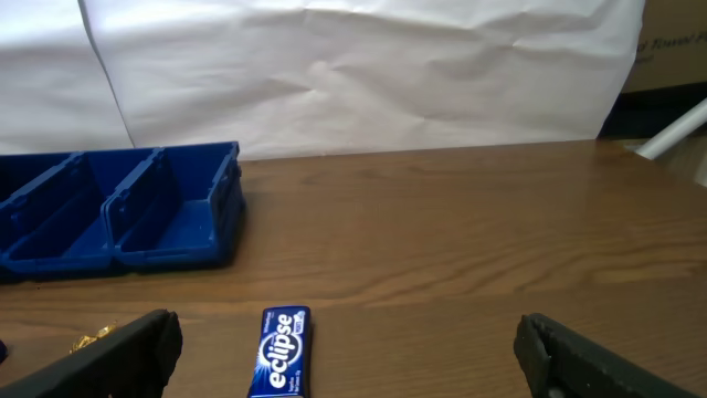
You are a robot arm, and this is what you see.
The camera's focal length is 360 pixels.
<question>What is the depth gap between the gripper fingertips and the blue pack, along the approach direction only? In centimeters, please. Format: JSON</question>
<answer>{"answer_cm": 8.7}</answer>
<question>Point the gripper at the blue pack: going by the camera picture, up or down? Format: JSON</question>
<answer>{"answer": "down"}</answer>
<question>Which direction and how far sideways to align the fingertips with the blue pack? In centimeters, please. Format: JSON Positive means left.</question>
<answer>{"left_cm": 5.0}</answer>
